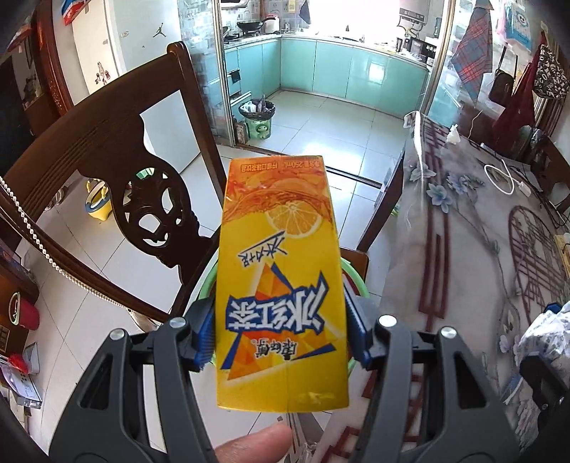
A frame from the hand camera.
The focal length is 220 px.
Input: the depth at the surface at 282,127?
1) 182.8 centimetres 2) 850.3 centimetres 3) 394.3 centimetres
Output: 1) 182.8 centimetres
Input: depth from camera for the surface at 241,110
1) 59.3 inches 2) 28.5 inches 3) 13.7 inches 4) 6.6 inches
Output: 1) 59.3 inches
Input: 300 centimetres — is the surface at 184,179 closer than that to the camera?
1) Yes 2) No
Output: 1) Yes
